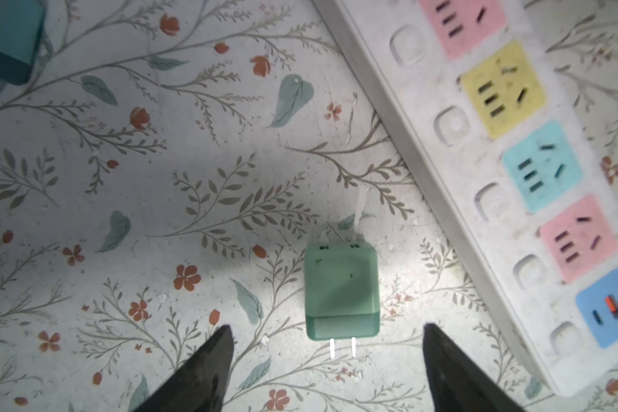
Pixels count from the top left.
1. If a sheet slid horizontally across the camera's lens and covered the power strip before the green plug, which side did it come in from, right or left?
right
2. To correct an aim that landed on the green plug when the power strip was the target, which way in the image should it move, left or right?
right
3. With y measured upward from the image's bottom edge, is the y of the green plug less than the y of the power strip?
yes
